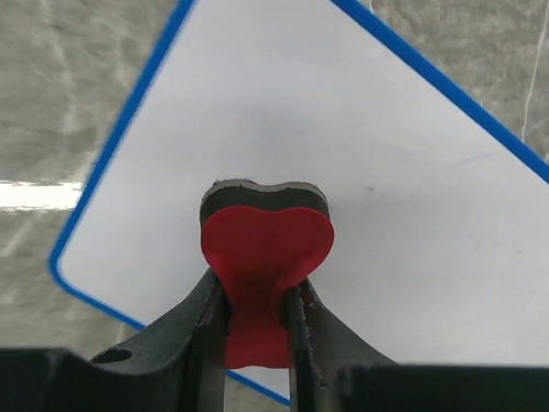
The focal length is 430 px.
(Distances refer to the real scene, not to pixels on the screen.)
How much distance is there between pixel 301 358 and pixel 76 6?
0.277 meters

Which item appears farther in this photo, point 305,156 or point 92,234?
point 92,234

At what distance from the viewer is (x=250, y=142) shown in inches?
7.32

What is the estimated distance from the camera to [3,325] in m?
0.254

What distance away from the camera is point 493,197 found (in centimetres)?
18.9

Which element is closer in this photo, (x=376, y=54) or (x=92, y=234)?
(x=376, y=54)

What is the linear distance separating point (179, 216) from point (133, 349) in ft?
0.435

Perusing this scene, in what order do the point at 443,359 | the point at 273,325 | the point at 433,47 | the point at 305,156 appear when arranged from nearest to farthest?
1. the point at 273,325
2. the point at 305,156
3. the point at 443,359
4. the point at 433,47

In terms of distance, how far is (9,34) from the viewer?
0.858 ft

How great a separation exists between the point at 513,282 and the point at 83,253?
0.735 ft

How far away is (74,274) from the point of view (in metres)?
0.238

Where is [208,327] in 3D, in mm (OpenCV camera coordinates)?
(-15, 27, 95)

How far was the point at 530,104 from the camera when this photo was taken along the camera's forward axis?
0.388 m

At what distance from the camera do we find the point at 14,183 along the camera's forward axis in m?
0.259

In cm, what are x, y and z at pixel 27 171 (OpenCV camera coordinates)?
(-14.9, -2.1, 26.1)

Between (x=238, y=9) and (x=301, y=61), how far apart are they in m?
0.029

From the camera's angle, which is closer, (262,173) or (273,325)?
(273,325)

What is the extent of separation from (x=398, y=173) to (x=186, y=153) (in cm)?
9.3

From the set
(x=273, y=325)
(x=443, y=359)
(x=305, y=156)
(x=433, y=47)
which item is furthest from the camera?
(x=433, y=47)

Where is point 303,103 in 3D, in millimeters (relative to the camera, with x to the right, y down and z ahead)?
(12, -41, 175)

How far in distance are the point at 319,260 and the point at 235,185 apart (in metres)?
0.033

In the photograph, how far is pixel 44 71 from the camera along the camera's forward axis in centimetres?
26.7

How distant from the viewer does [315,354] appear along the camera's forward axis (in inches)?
3.23
